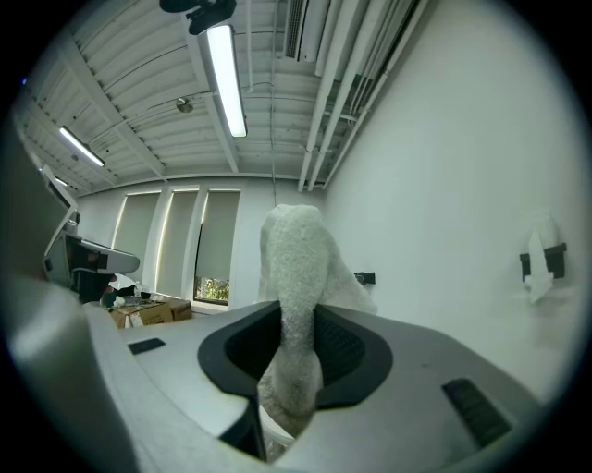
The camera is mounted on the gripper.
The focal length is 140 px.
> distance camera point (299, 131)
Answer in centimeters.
176 cm.
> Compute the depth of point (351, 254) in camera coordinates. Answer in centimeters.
150 cm.
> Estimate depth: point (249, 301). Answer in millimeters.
2007 mm.
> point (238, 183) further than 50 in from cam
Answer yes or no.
Yes.
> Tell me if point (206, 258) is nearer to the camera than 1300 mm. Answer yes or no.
No.
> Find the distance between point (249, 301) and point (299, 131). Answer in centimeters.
269 cm.
